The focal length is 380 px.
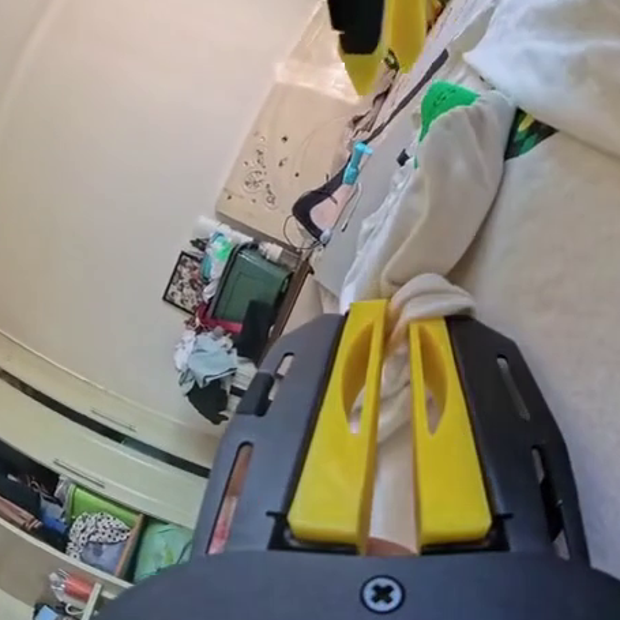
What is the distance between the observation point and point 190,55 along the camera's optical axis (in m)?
2.211

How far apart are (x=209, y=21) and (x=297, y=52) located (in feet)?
2.243

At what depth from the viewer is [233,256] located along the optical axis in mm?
2151

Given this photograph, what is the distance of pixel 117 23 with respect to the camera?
2.129 m

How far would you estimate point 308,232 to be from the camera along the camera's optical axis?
175.8 cm

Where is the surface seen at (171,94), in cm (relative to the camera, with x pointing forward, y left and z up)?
(228.2, 99.6, 140.6)

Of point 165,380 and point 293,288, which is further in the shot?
point 165,380

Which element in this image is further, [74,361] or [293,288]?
[74,361]

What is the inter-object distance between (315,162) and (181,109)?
1000mm

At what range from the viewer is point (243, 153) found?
7.704ft

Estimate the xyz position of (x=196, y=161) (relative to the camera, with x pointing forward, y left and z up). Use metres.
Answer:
(2.404, 0.781, 0.961)

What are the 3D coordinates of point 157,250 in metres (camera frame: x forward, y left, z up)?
(2.550, 1.063, 0.396)

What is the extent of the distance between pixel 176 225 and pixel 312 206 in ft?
3.864

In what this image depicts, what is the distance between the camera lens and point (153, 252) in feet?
8.378

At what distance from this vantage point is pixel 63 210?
2464 mm

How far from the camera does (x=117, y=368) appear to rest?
2.750 m

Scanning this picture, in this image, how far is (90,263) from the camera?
2.561 metres

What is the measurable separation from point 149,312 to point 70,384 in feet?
2.787

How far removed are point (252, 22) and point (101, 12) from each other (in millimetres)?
1191

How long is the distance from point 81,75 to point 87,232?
1.130 metres
